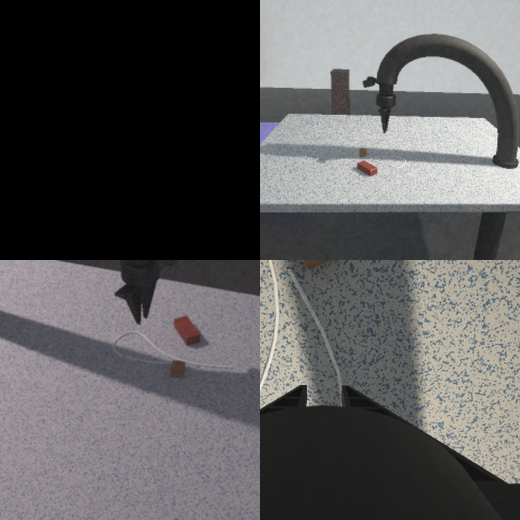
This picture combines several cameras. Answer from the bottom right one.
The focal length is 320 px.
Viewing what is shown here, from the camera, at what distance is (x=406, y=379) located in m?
0.285

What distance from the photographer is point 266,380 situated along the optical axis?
26.0 cm

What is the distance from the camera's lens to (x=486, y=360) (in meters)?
0.294

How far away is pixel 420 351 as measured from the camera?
279 mm

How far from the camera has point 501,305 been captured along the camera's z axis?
11.02 inches

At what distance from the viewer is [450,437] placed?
1.029 ft

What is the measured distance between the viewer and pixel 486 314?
280 millimetres

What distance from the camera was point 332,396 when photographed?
0.277 m

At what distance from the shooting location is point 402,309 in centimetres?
26.4
